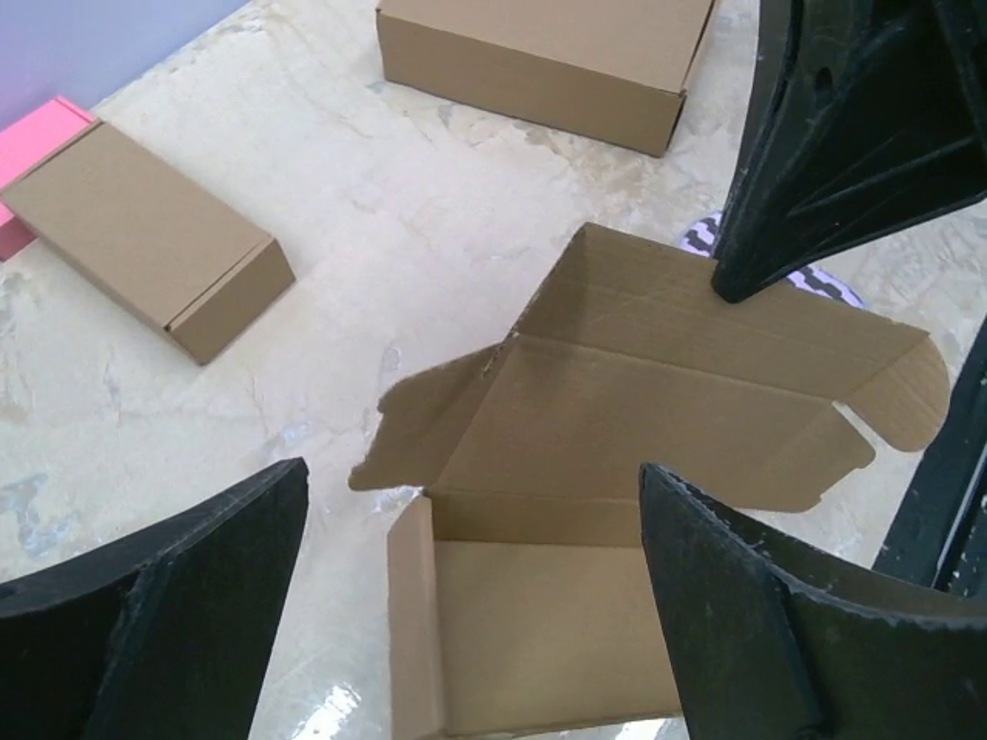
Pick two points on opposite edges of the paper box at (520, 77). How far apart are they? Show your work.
Physical span ~ 26.0 cm
Endpoints: (386, 77), (688, 77)
Span in pixels = 688 - 386 = 302 px
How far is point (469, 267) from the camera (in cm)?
45.5
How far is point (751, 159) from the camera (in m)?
0.17
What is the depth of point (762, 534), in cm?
9.7
